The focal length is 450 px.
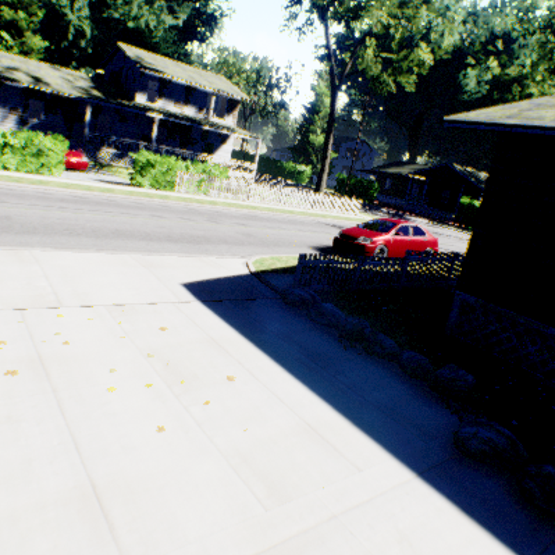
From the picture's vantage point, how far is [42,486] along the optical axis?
395 centimetres

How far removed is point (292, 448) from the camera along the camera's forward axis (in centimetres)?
507

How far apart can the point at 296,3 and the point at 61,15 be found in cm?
3227

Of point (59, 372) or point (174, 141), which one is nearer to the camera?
point (59, 372)

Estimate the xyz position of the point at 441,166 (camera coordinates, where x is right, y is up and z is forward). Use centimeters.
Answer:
(2021, 1374, 5326)

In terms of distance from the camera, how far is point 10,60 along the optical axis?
35341mm

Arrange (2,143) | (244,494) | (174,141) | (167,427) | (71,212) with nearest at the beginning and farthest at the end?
1. (244,494)
2. (167,427)
3. (71,212)
4. (2,143)
5. (174,141)

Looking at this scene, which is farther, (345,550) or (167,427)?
(167,427)

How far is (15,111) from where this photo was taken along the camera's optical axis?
1336 inches

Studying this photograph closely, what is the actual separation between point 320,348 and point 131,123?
3689cm

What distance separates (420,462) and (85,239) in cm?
978

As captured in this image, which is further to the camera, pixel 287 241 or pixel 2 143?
pixel 2 143

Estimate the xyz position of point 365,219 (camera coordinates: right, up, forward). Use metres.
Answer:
(6.48, 4.35, 32.30)

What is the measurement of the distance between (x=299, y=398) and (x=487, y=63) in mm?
71440

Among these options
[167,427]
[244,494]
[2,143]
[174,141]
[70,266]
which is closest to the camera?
[244,494]

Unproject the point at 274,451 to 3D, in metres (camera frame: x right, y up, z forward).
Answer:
(-0.02, -1.88, 4.96)

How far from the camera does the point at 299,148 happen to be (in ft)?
225

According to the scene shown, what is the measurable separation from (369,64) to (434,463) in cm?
3000

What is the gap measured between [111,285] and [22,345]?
111 inches

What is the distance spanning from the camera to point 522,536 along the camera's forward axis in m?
4.42

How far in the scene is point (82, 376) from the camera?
566 cm

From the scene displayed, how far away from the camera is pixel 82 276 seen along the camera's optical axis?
29.4 ft

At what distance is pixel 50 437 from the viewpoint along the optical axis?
4.53 metres
